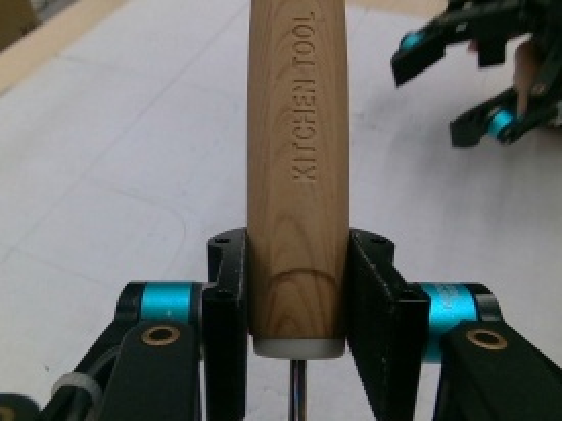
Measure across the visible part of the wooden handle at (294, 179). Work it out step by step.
Real size: about 2.5 cm
Opposite edges: (248, 179), (348, 179)
Apparent size = 348 - 248 = 100 px
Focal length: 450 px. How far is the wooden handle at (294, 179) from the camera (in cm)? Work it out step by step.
Depth = focal length * real size / apparent size = 450 * 2.5 / 100 = 11.2 cm
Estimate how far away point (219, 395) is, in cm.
8.3
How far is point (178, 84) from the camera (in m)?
0.39
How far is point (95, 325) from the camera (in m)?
0.24
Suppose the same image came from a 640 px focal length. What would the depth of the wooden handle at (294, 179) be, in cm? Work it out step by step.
Depth = focal length * real size / apparent size = 640 * 2.5 / 100 = 16.0 cm
